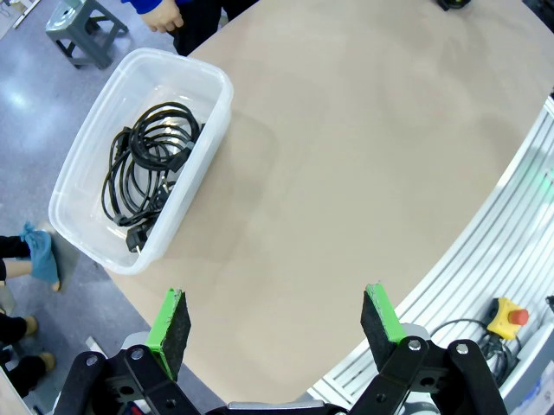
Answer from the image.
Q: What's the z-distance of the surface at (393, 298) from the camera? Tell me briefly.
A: About 48.2cm from the camera.
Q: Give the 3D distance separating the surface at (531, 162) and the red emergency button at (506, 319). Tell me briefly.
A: I'd say 41.1cm.
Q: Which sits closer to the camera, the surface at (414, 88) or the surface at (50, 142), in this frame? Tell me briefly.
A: The surface at (414, 88) is closer to the camera.
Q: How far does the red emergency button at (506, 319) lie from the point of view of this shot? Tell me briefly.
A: The red emergency button at (506, 319) sits about 53.4cm away.
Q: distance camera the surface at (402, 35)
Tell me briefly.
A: I'd say 52.9cm.
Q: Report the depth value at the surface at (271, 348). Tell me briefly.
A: About 48.7cm from the camera.
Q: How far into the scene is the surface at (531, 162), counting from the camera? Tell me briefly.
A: That's 62.3cm.
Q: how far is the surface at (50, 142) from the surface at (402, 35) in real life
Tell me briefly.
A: About 196.9cm, straight-line.
